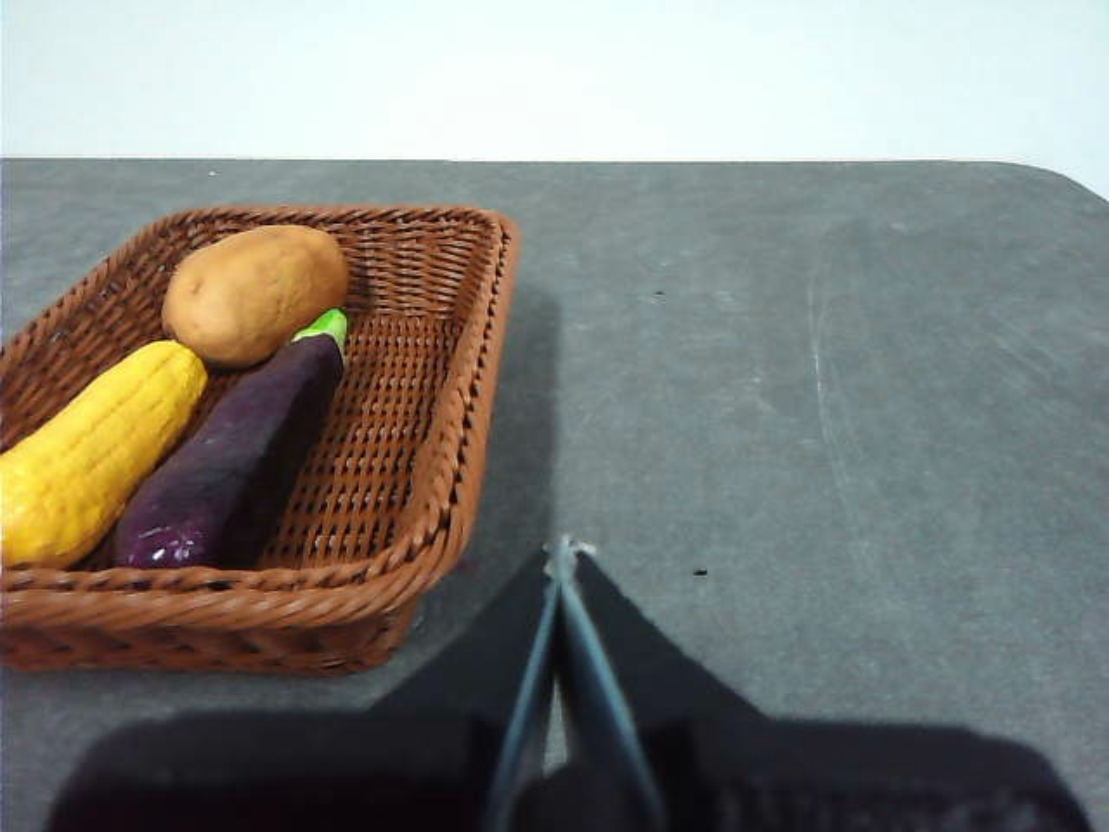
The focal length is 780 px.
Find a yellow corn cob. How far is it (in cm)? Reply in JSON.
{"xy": [71, 475], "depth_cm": 25.8}
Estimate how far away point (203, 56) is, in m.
0.674
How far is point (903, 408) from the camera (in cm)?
38.5
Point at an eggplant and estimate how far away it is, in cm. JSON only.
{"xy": [205, 510], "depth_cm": 24.5}
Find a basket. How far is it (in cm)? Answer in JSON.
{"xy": [375, 527], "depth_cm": 30.3}
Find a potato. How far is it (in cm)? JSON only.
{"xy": [260, 285], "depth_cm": 36.2}
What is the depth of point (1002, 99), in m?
0.682
